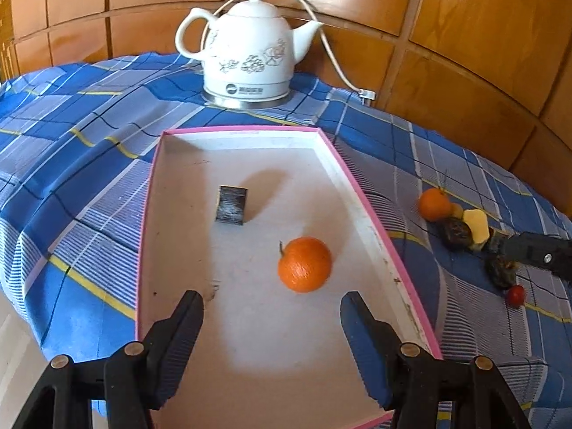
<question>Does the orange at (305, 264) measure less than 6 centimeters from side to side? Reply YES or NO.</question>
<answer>YES</answer>
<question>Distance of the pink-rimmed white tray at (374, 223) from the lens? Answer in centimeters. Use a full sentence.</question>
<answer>Seen from the camera, the pink-rimmed white tray at (374, 223) lies at a depth of 21.9 centimeters.</answer>
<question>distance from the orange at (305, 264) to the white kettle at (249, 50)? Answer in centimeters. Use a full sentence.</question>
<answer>The distance of the orange at (305, 264) from the white kettle at (249, 50) is about 31.5 centimeters.</answer>
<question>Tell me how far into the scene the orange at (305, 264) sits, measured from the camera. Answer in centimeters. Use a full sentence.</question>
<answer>The camera sees the orange at (305, 264) at a depth of 17.2 centimeters.</answer>
